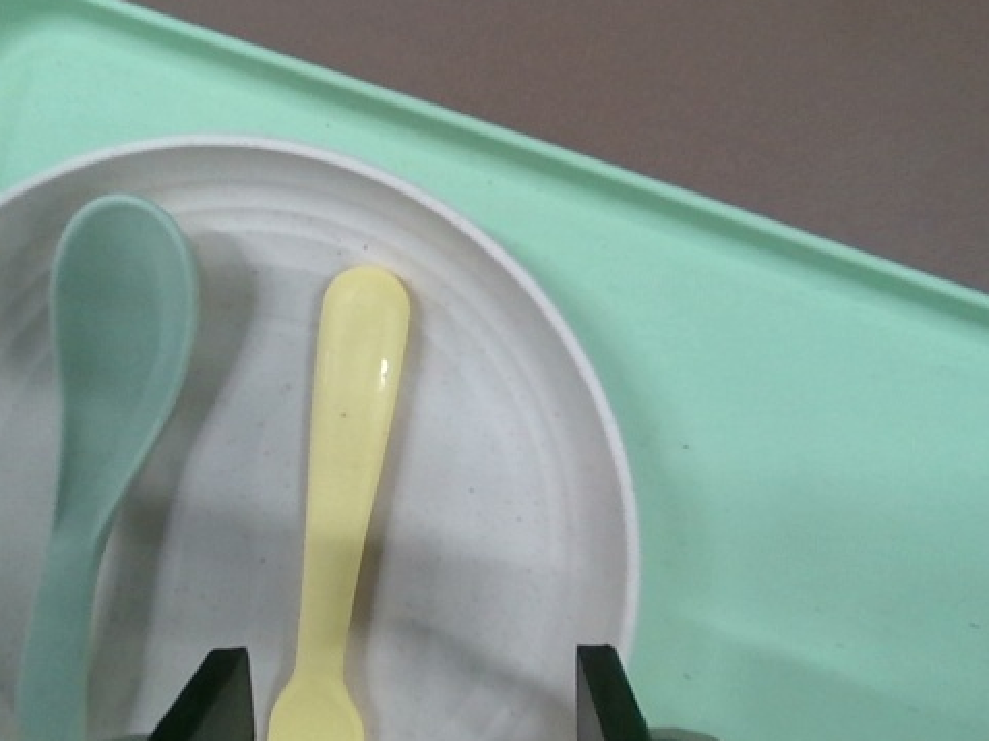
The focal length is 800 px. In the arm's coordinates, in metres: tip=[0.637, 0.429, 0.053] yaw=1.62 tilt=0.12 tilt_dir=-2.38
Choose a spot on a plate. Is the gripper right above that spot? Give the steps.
Plate: at (505, 547)
Going straight down, the gripper lands at: (438, 611)
Gap right in the image ≈ 0.018 m
Gap up in the image ≈ 0.017 m
Image right, in the arm's axes = (cos(yaw), sin(yaw)) = (cos(1.62), sin(1.62)) = (-0.049, 0.999)
Image up, in the arm's axes = (-sin(yaw), cos(yaw)) = (-0.999, -0.049)
Move = gap right · image right + gap up · image up = 0.018 · (-0.049, 0.999) + 0.017 · (-0.999, -0.049) = (-0.018, 0.017) m
Target = tip + move = (0.637, 0.429) + (-0.018, 0.017) = (0.619, 0.446) m
Distance to move = √((-0.018)² + 0.017²) = 0.025 m
Lined up (within 0.02 m)? 0.025 ≥ 0.02, so no
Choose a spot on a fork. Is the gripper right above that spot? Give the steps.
Fork: at (317, 729)
Going straight down, the gripper lands at: (438, 611)
Gap right in the image ≈ -0.030 m
Gap up in the image ≈ -0.028 m
Image right, in the arm's axes = (cos(yaw), sin(yaw)) = (cos(1.62), sin(1.62)) = (-0.049, 0.999)
Image up, in the arm's axes = (-sin(yaw), cos(yaw)) = (-0.999, -0.049)
Move = gap right · image right + gap up · image up = -0.030 · (-0.049, 0.999) + (-0.028) · (-0.999, -0.049) = (0.029, -0.029) m
Target = tip + move = (0.637, 0.429) + (0.029, -0.029) = (0.666, 0.400) m
Distance to move = √(0.029² + (-0.029)²) = 0.041 m
Lined up (within 0.02 m)? 0.041 ≥ 0.02, so no
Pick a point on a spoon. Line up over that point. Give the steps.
Spoon: at (123, 288)
Going straight down, the gripper lands at: (438, 611)
Gap right in the image ≈ -0.073 m
Gap up in the image ≈ 0.084 m
Image right, in the arm's axes = (cos(yaw), sin(yaw)) = (cos(1.62), sin(1.62)) = (-0.049, 0.999)
Image up, in the arm's axes = (-sin(yaw), cos(yaw)) = (-0.999, -0.049)
Move = gap right · image right + gap up · image up = -0.073 · (-0.049, 0.999) + 0.084 · (-0.999, -0.049) = (-0.080, -0.077) m
Target = tip + move = (0.637, 0.429) + (-0.080, -0.077) = (0.557, 0.352) m
Distance to move = √((-0.080)² + (-0.077)²) = 0.111 m
Lined up before the move (within 0.02 m)? 0.111 ≥ 0.02, so no
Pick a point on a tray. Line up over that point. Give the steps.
Tray: at (878, 450)
Going straight down, the gripper lands at: (438, 611)
Gap right in the image ≈ 0.113 m
Gap up in the image ≈ 0.041 m
Image right, in the arm's axes = (cos(yaw), sin(yaw)) = (cos(1.62), sin(1.62)) = (-0.049, 0.999)
Image up, in the arm's axes = (-sin(yaw), cos(yaw)) = (-0.999, -0.049)
Move = gap right · image right + gap up · image up = 0.113 · (-0.049, 0.999) + 0.041 · (-0.999, -0.049) = (-0.046, 0.111) m
Target = tip + move = (0.637, 0.429) + (-0.046, 0.111) = (0.591, 0.540) m
Distance to move = √((-0.046)² + 0.111²) = 0.120 m
Lined up before the move (within 0.02 m)? 0.120 ≥ 0.02, so no
